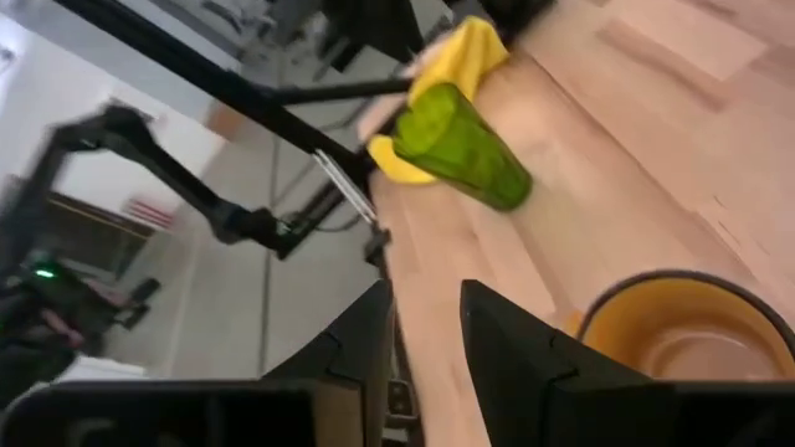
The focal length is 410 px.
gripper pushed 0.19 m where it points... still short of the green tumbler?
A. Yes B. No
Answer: A. Yes
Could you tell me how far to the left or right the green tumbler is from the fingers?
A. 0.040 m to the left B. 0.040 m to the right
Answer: B. 0.040 m to the right
